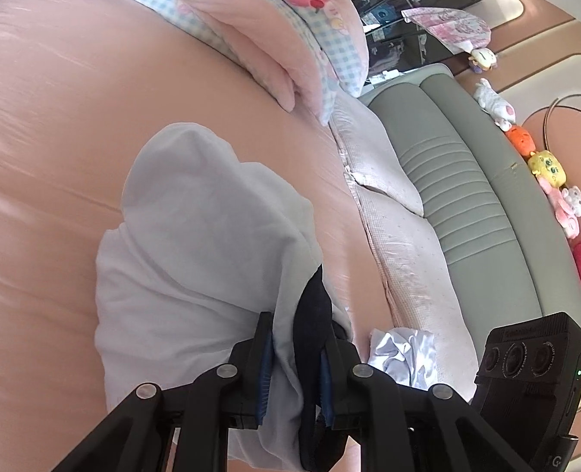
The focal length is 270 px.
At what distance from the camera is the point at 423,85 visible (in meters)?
1.169

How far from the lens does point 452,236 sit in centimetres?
84.4

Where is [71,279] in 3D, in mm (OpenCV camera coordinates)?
(-183, 33, 168)

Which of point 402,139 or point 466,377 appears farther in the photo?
point 402,139

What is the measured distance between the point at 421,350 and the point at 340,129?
0.712 meters

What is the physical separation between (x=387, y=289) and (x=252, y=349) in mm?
549

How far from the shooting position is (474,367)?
0.597m

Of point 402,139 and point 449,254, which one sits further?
point 402,139

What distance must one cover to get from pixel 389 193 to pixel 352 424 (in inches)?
32.62

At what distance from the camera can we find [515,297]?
0.647 metres

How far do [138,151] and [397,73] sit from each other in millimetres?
1452

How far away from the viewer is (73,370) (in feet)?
0.446

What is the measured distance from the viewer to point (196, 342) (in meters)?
0.118

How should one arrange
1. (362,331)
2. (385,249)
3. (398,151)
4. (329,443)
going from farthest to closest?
1. (398,151)
2. (385,249)
3. (362,331)
4. (329,443)

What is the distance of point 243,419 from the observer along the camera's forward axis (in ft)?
0.205

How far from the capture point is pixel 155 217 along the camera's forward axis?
12.9cm

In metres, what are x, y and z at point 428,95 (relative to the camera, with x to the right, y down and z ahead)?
(0.717, -0.746, 1.140)
